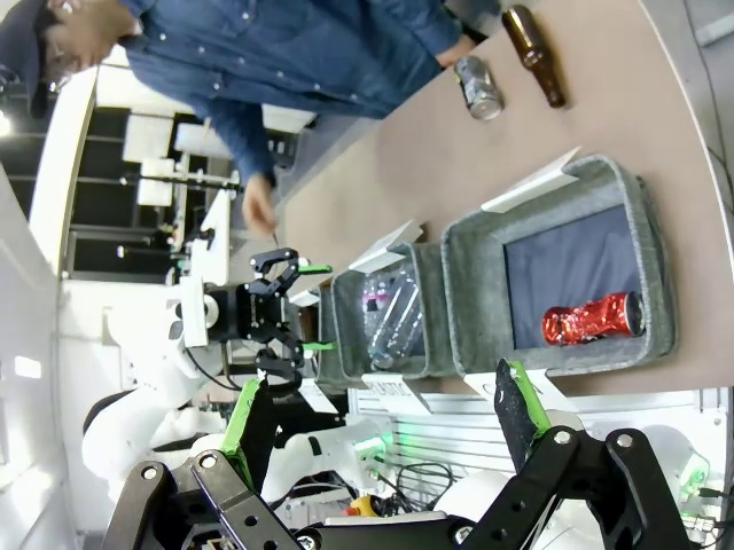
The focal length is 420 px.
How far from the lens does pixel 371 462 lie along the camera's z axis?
104.1cm

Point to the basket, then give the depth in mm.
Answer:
(465, 264), 603 mm

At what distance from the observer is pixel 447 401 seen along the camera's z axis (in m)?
0.89

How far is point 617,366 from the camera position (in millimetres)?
358

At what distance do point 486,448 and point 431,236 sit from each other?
0.44 m

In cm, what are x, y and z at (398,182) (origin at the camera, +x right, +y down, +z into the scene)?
(6.6, -20.7, 85.2)

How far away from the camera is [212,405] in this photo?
209.7 centimetres

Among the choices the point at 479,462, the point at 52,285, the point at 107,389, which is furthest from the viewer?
the point at 107,389

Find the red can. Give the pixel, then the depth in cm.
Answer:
(591, 317), 43.7 cm

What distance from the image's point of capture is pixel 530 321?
0.56 meters

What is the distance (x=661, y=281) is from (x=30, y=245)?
15.564 feet

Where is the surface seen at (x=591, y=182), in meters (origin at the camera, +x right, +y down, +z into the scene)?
(0.267, -0.119, 0.441)

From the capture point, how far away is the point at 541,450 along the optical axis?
93 millimetres

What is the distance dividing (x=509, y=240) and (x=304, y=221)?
0.78m

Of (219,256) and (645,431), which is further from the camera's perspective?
(219,256)

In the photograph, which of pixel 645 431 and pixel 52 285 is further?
pixel 52 285

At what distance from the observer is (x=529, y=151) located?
1.882 ft

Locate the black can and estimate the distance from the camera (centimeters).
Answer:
[478, 87], 60.5 centimeters

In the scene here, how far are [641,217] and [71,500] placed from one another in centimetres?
616.7

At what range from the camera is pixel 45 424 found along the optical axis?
3.48 m
